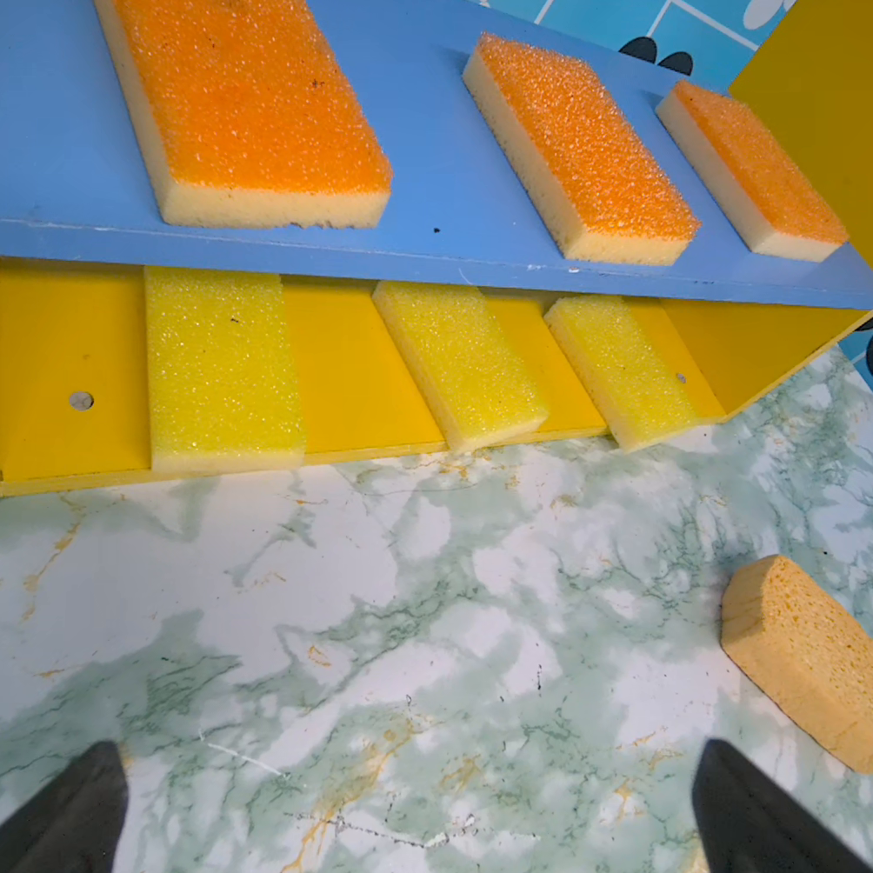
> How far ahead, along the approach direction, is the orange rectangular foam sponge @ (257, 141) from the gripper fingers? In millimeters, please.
131
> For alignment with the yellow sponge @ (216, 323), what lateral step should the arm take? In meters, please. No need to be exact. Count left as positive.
+0.09
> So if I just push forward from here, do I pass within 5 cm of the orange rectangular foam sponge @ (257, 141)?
no
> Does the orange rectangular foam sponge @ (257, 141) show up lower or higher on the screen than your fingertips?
higher
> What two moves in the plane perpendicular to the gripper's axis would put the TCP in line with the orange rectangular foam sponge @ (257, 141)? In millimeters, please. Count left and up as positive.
+42, +84
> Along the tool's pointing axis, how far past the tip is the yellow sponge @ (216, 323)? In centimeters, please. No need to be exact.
23
